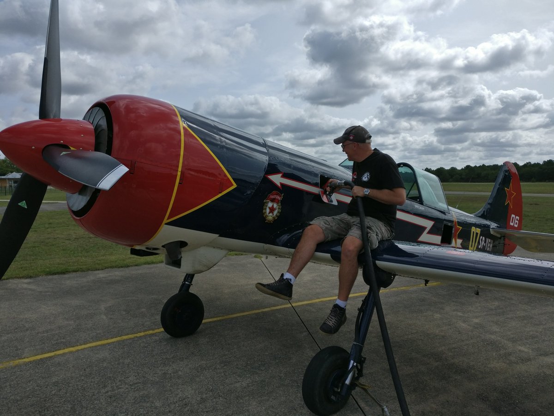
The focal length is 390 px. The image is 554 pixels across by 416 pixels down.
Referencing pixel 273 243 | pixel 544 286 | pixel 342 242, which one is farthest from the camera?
pixel 273 243

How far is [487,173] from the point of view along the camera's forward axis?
14.6 meters

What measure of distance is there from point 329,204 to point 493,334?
2.46 metres

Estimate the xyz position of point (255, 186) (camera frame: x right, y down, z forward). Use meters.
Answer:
(-0.20, -0.19, 3.56)

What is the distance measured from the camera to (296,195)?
12.8 feet

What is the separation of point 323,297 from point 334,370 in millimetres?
2836

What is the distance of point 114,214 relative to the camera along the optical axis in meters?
3.03

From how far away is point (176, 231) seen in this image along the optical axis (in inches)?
129

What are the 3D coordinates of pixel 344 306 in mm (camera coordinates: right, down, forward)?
(539, 782, 3096)

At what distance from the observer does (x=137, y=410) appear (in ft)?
9.20

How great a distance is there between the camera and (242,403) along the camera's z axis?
291cm

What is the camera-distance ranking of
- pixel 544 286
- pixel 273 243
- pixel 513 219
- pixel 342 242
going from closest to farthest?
pixel 544 286 → pixel 342 242 → pixel 273 243 → pixel 513 219

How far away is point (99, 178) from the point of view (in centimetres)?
259

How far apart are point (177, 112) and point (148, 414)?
2332mm

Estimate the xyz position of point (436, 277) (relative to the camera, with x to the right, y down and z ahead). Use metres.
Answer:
(1.23, 0.53, 3.00)

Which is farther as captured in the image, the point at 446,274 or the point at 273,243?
the point at 273,243

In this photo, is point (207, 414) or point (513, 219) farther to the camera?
point (513, 219)

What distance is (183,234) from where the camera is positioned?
3.35 m

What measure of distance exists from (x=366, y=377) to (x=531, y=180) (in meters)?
89.2

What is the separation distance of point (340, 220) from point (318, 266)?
4.26 metres

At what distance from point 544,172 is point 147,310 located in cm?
8663

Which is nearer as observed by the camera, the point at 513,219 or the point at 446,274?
the point at 446,274

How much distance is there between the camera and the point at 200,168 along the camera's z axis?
10.5ft
